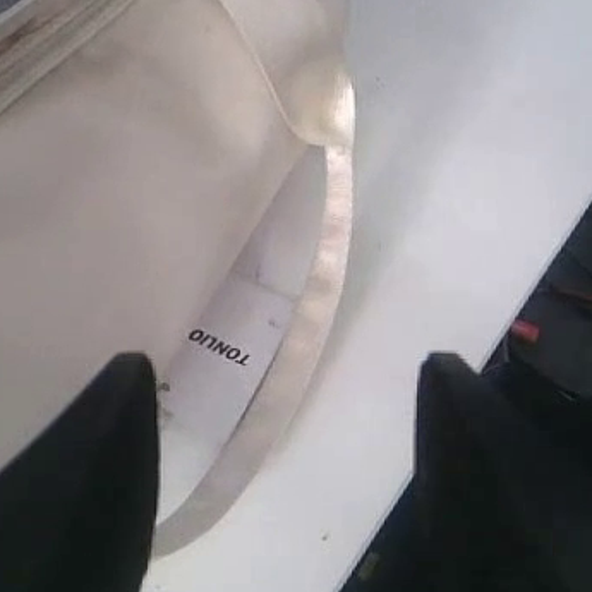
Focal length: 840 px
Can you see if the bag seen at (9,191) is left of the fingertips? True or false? True.
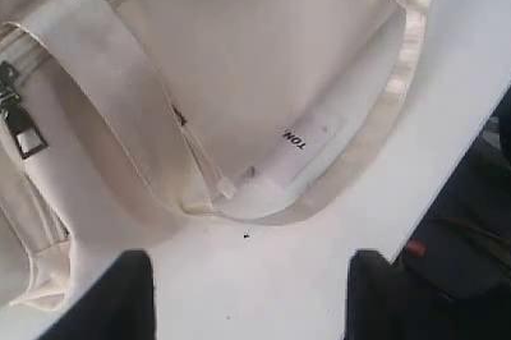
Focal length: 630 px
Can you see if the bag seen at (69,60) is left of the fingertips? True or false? True.
